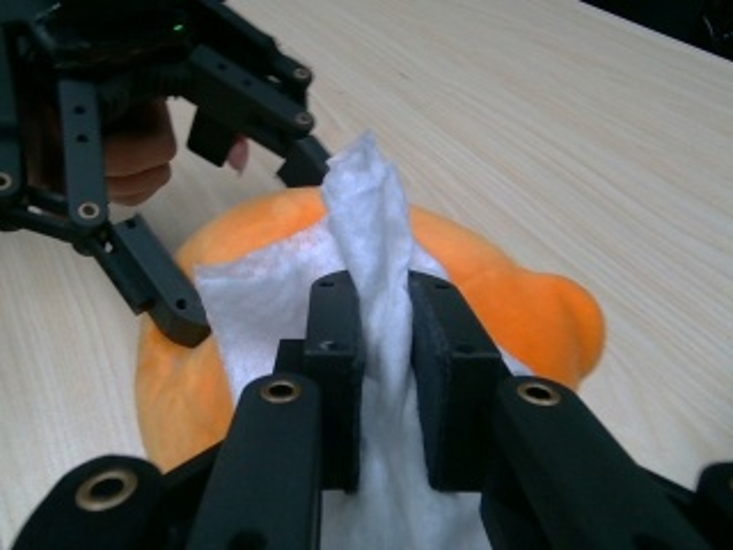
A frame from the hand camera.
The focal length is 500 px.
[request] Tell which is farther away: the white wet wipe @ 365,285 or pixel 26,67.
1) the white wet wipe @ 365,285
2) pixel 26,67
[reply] 2
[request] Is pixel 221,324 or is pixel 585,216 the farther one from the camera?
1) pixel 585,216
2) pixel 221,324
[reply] 1
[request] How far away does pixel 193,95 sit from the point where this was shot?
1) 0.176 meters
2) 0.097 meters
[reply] 1
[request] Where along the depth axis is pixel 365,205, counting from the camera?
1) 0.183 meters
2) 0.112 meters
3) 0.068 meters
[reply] 2
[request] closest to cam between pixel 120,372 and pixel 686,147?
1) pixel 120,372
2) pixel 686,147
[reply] 1
